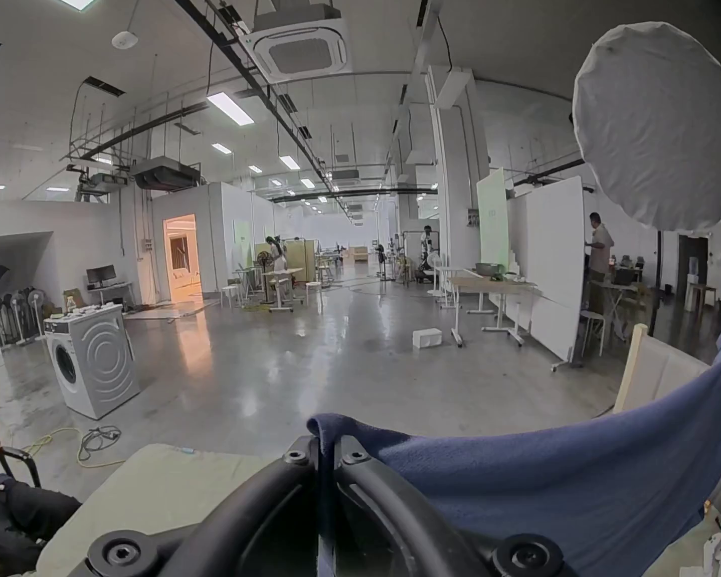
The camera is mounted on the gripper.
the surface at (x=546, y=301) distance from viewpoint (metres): 2.80
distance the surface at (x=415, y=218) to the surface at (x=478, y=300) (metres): 3.00
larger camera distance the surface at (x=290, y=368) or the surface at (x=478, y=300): surface at (x=478, y=300)
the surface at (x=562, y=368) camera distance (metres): 2.34
